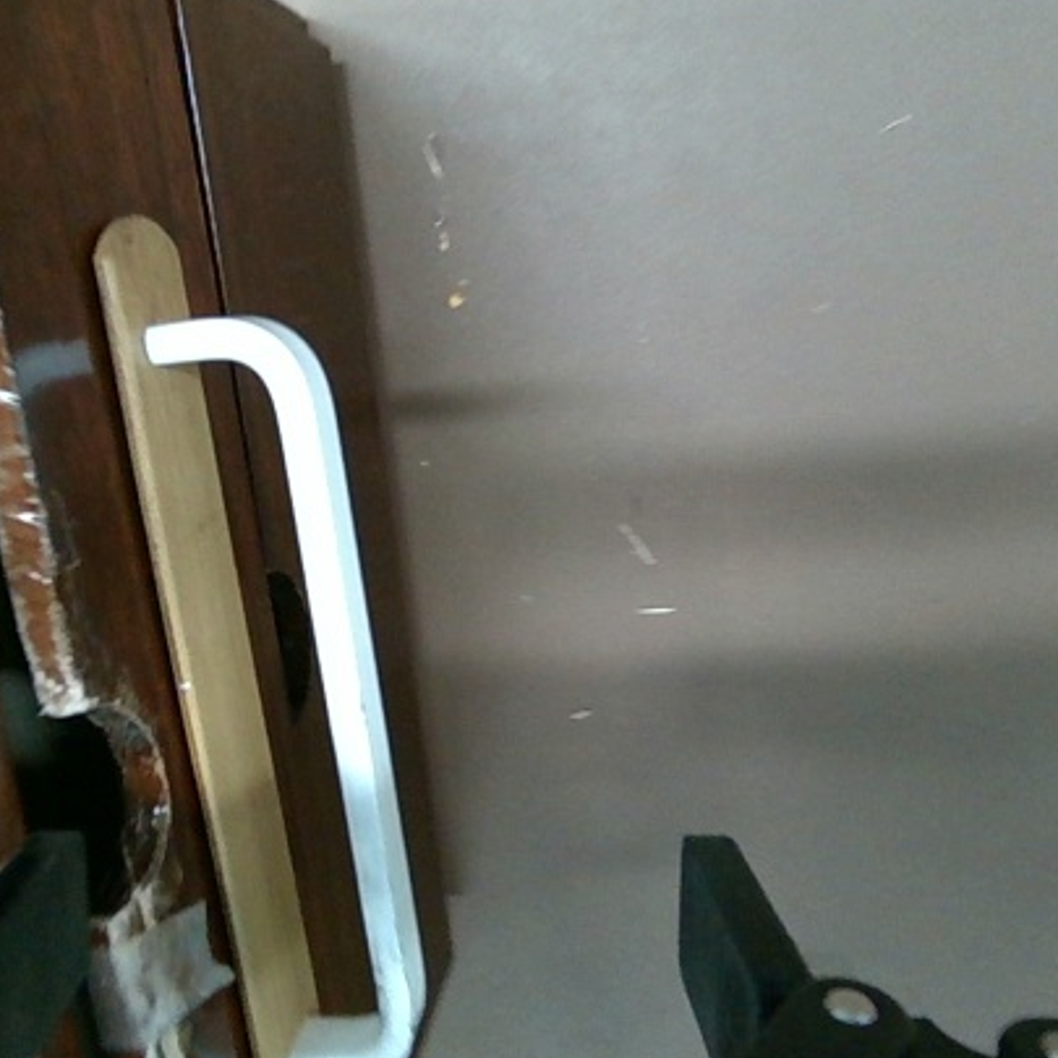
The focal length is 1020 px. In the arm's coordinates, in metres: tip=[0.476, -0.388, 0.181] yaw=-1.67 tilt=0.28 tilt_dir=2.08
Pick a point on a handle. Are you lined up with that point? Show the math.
Handle: at (351, 704)
Spot straight below the gripper: (549, 522)
Error right in the picture ~ -0.018 m
Error up in the picture ~ 0.008 m, after correcting for the viewing angle (in raw pixels, the point is below the landing spot)
Picture right, in the arm's axes = (cos(yaw), sin(yaw)) = (cos(-1.67), sin(-1.67)) = (-0.099, -0.995)
Picture up, in the arm's axes = (-sin(yaw), cos(yaw)) = (0.995, -0.099)
Move = error right * picture right + error up * picture up = -0.018 * (-0.099, -0.995) + 0.008 * (0.995, -0.099) = (0.010, 0.017) m
Target = tip + move = (0.476, -0.388) + (0.010, 0.017) = (0.486, -0.371) m
Distance to move = sqrt(0.010**2 + 0.017**2) = 0.01972 m
Lined up (within 0.02 m)? 0.01972 < 0.02, so yes
